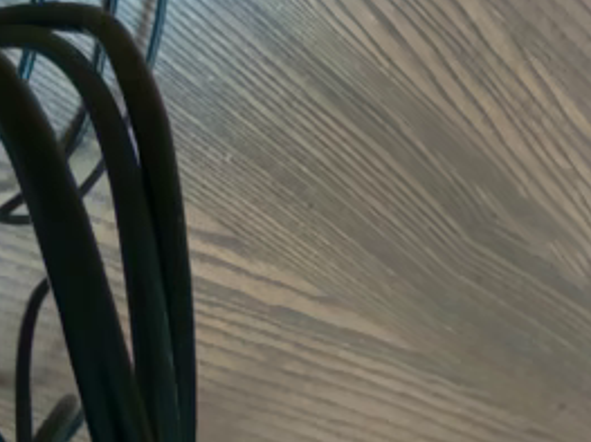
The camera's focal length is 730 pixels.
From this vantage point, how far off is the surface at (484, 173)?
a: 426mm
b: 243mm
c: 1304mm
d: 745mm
a
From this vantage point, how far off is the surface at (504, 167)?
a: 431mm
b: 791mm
a
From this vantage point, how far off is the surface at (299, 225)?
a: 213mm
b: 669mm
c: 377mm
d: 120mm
c
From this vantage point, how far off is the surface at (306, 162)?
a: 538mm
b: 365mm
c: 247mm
b
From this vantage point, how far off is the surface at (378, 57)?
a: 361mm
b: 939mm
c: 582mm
a
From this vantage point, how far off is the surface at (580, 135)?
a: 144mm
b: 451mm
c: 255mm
b
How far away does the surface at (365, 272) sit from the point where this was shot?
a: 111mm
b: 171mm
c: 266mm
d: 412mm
d
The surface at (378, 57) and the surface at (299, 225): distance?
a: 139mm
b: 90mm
b
